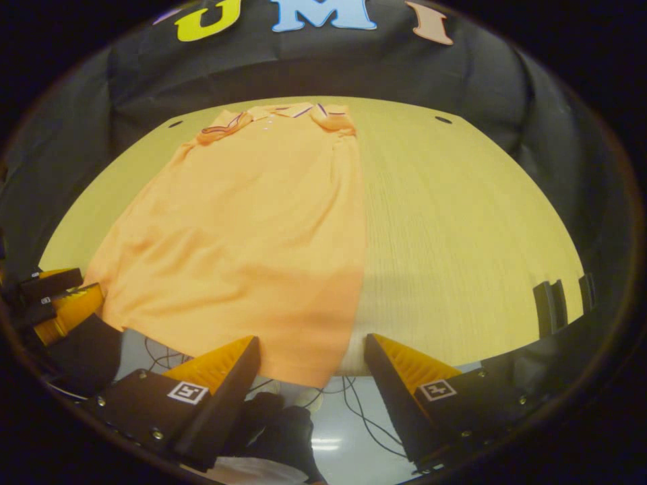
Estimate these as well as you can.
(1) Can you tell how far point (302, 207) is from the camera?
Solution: 213 millimeters
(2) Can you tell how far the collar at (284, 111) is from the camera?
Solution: 402 millimeters
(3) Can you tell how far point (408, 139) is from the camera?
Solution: 332 millimeters
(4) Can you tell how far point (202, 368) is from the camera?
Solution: 84 millimeters
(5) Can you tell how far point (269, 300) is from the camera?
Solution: 152 millimeters
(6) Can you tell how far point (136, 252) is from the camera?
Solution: 166 millimeters
